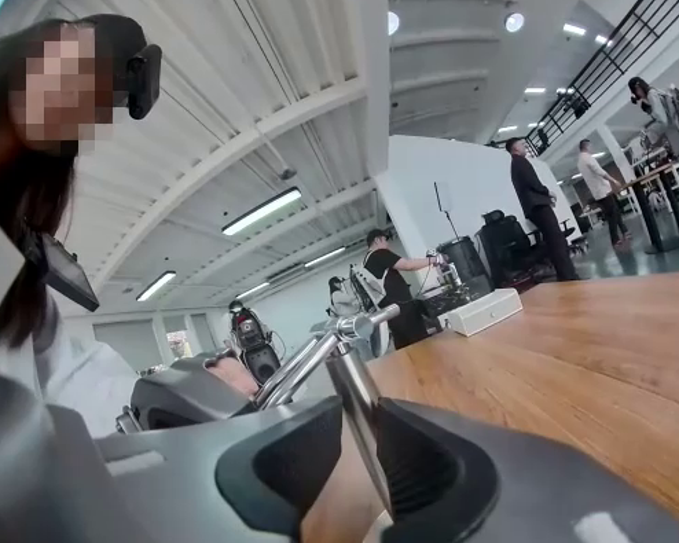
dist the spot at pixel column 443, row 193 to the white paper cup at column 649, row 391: no white paper cup in view
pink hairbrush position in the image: pink hairbrush not found
